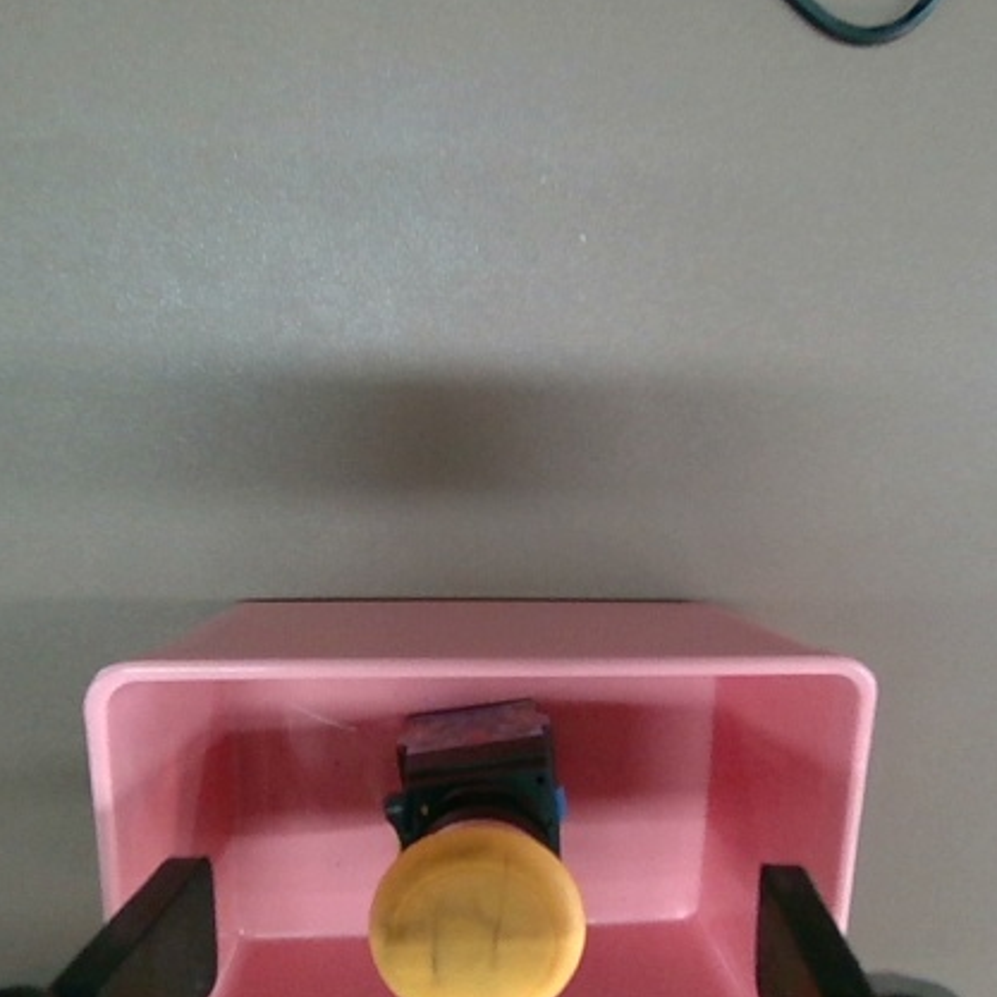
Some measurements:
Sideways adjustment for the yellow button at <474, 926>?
left: 4 millimeters
